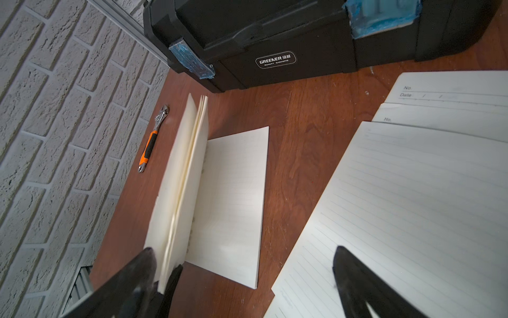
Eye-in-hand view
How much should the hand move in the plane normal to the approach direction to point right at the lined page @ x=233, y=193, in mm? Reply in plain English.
Move the gripper 21 mm to the left and 88 mm down.
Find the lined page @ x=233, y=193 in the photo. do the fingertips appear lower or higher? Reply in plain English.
The fingertips are lower in the photo.
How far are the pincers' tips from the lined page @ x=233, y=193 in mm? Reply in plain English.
Distance is 190 mm.
